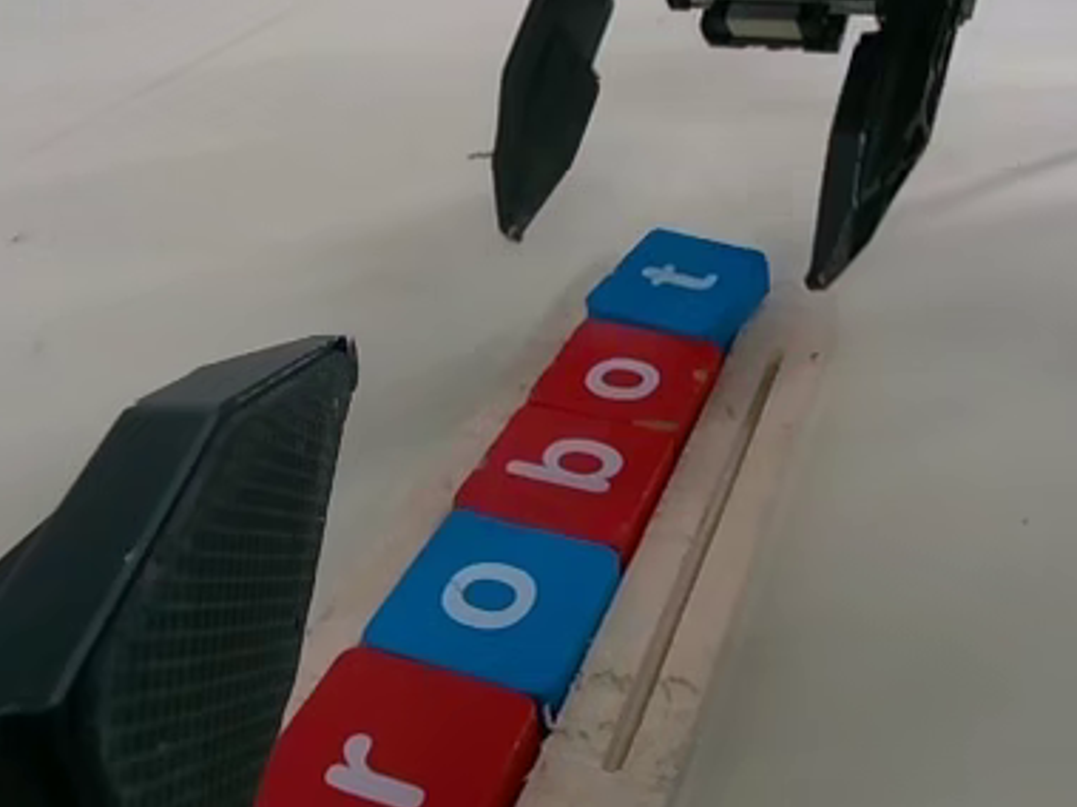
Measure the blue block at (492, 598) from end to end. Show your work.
Actual span ≈ 3.3 cm
Edge pixels: (409, 569), (591, 633)
Apparent span = √((591 − 409)² + (633 − 569)²) = 193 px
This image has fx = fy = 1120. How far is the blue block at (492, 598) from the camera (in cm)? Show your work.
Depth = focal length × actual span / apparent span = 1120 × 3.3 / 193 = 19.2 cm
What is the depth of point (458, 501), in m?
0.20
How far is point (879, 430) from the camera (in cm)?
24.1
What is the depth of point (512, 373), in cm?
25.6
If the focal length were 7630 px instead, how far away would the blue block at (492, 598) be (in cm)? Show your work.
Depth = focal length × actual span / apparent span = 7630 × 3.3 / 193 = 130.5 cm
